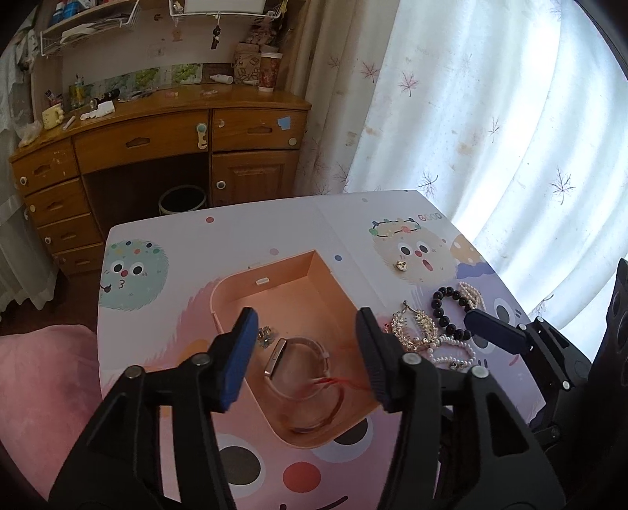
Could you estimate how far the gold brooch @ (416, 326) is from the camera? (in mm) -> Around 287 millimeters.
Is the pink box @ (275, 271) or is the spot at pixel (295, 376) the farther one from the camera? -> The pink box @ (275, 271).
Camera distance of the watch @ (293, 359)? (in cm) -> Around 23.1 centimeters.
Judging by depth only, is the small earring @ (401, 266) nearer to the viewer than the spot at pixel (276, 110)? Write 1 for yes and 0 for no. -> 1
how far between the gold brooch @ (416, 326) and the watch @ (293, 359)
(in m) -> Around 0.171 meters.
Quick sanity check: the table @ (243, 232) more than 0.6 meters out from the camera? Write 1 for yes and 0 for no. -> 0
